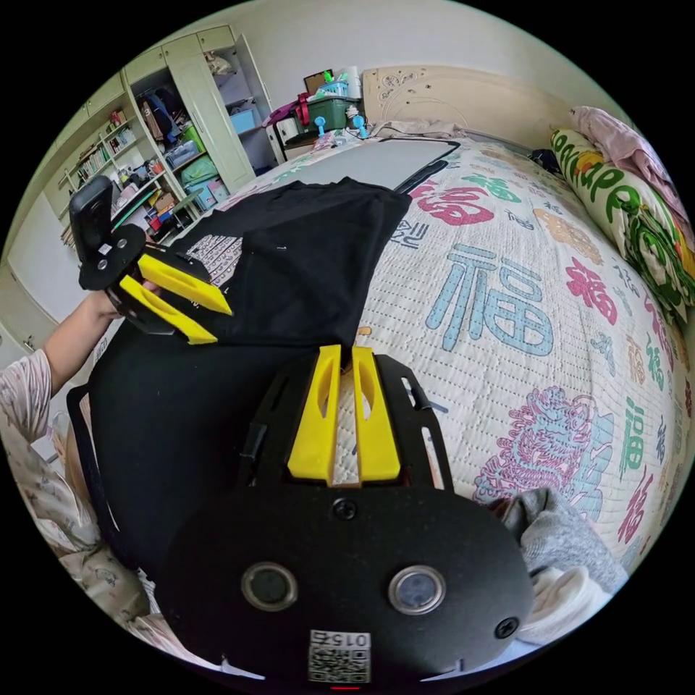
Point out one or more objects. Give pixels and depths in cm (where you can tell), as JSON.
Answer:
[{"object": "black short sleeve shirt", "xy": [181, 420], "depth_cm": 34.1}, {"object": "grey board", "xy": [369, 163]}, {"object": "bed", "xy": [507, 304], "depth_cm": 34.3}]

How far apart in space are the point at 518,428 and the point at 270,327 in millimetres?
487

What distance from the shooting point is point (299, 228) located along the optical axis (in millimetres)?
535

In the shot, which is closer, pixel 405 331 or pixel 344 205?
pixel 405 331

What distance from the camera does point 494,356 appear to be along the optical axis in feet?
0.998

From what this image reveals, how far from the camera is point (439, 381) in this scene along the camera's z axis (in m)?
0.306

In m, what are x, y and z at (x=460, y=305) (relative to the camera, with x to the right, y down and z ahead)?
(0.230, -0.093, 0.362)

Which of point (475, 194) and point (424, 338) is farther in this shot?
point (475, 194)

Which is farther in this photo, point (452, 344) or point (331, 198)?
point (331, 198)

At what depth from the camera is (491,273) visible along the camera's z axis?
1.255ft

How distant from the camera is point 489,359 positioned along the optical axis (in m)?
0.304

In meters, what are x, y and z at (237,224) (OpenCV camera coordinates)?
(-0.466, -0.560, 0.719)

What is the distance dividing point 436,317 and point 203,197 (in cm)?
506.7

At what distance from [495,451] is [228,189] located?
18.308 feet

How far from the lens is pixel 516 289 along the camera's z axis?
35.4 cm

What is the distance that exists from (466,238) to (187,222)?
4.888m

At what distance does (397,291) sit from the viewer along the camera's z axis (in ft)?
1.313

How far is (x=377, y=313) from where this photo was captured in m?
0.385
